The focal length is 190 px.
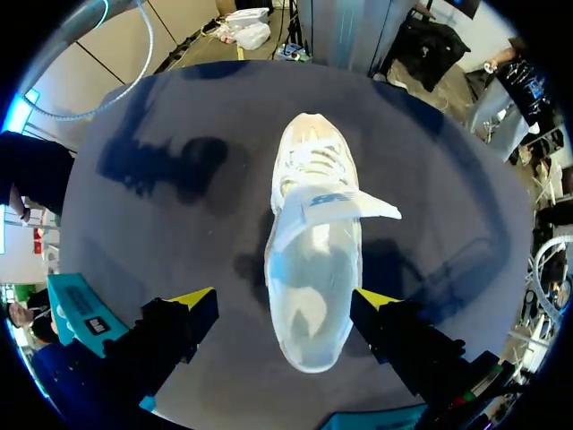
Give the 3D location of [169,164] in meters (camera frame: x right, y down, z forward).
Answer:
(-0.206, -0.098, 0.284)

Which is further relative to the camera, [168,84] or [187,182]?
[168,84]

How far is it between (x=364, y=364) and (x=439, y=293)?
169 millimetres

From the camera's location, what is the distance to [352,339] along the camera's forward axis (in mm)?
227

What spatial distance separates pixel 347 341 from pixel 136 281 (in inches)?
15.18

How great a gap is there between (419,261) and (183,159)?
41.7 centimetres

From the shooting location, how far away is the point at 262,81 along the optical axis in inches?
11.18

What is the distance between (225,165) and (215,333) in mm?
265

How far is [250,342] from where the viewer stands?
24.0cm

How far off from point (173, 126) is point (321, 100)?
283 mm

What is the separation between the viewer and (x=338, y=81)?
272 millimetres

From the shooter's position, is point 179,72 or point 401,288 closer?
point 401,288

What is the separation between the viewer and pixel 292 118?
0.270m

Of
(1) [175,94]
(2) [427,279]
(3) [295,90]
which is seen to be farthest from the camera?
(1) [175,94]

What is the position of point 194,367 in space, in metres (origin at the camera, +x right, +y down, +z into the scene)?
(-0.167, 0.274, 0.240)

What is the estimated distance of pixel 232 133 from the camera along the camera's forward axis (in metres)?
0.277

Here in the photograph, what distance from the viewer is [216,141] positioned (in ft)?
0.912

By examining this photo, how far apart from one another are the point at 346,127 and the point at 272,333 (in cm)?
33.0

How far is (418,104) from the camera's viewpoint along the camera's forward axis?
25.4cm

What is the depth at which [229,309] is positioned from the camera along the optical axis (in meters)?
0.248

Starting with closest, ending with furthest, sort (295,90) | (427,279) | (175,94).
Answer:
(427,279) → (295,90) → (175,94)

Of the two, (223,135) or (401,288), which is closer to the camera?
(401,288)

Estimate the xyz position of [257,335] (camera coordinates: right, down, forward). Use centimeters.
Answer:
(-4.0, 17.1, 24.0)
